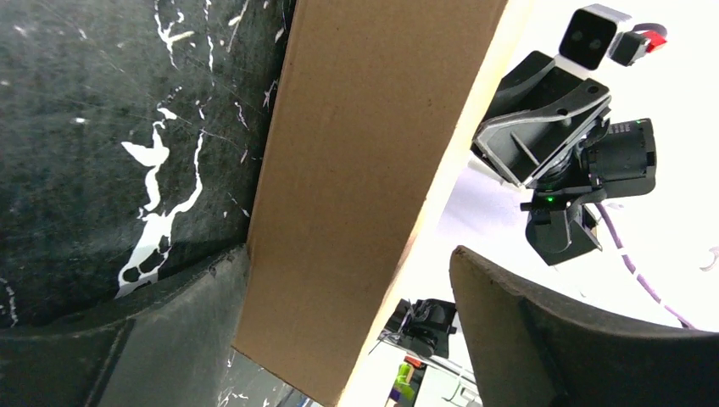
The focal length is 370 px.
**How far off is the box at x=392, y=71 from the hand's fingertips (cm)? A rough figure will do.**
about 7 cm

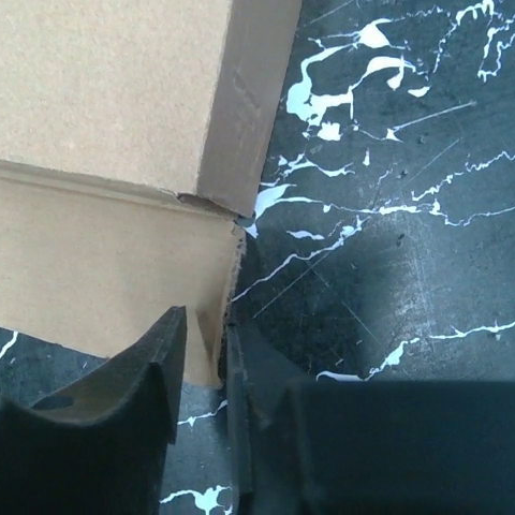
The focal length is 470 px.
**How far off is the box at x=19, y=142 from the hand's fingertips (cm)? A rough figure will do.**
about 7 cm

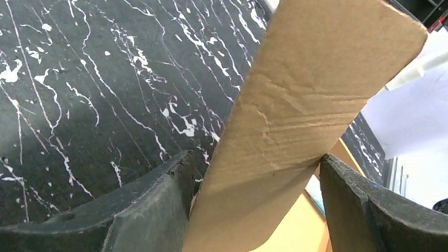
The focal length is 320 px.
**How far off is the box at x=340, y=43 from the hand's fingertips (cm)? A rough figure will do.**
about 7 cm

